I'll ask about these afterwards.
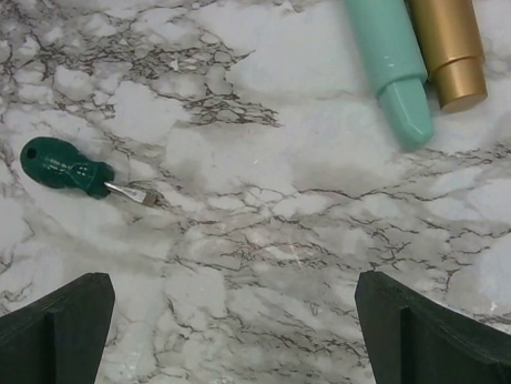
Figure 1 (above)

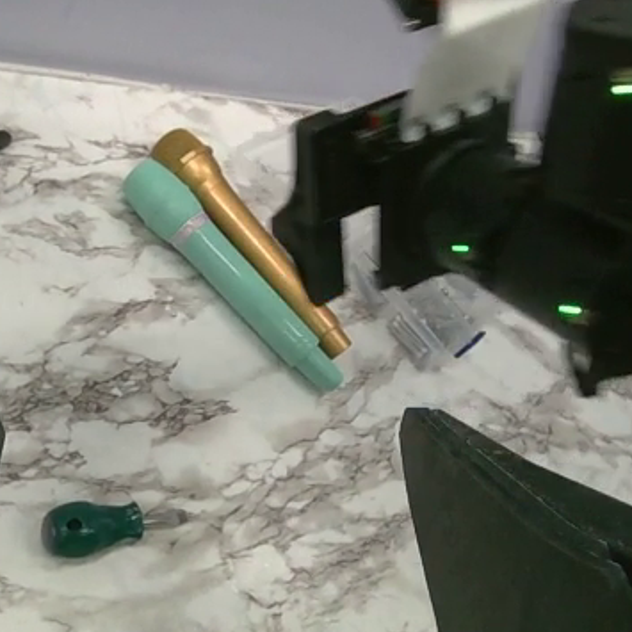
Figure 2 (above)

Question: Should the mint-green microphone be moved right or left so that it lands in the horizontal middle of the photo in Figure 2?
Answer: right

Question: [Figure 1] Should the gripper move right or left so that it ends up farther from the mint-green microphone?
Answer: left

